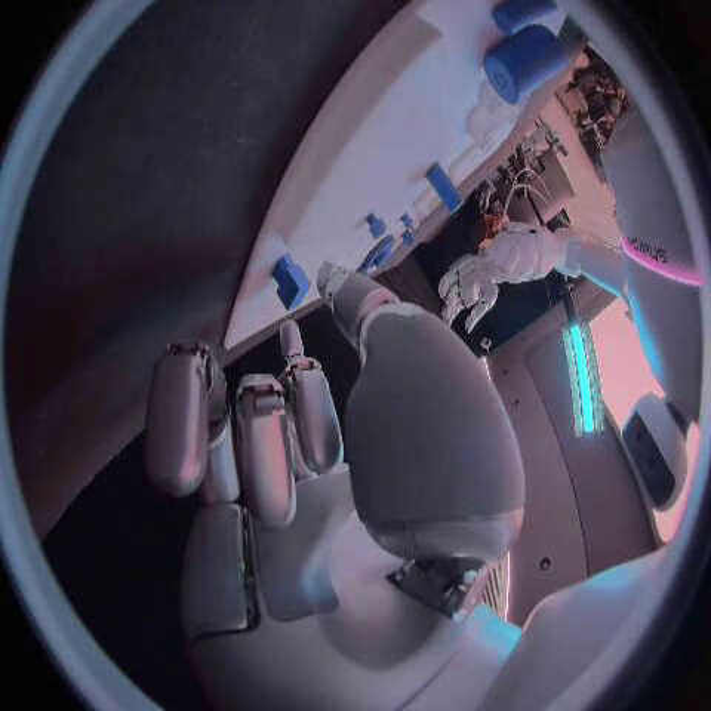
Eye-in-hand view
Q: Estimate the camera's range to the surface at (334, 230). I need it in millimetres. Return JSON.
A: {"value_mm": 129}
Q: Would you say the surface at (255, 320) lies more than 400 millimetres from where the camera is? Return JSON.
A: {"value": false}
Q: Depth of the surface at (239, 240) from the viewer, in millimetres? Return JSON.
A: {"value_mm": 86}
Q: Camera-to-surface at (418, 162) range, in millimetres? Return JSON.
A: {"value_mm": 113}
